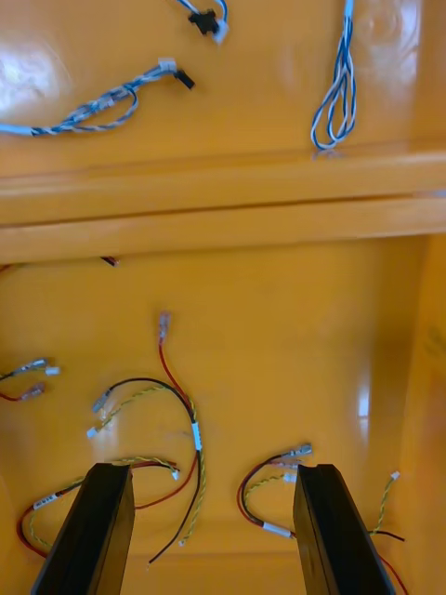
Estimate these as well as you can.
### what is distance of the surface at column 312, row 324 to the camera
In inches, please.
9.2 in or so.

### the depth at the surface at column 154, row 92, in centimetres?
I'd estimate 19.1 cm.

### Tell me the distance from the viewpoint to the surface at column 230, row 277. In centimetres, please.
It's roughly 22.4 cm from the lens.

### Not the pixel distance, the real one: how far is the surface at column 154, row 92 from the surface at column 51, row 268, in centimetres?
About 11.7 cm.

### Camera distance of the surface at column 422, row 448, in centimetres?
About 24.7 cm from the camera.

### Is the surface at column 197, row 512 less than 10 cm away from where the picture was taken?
no

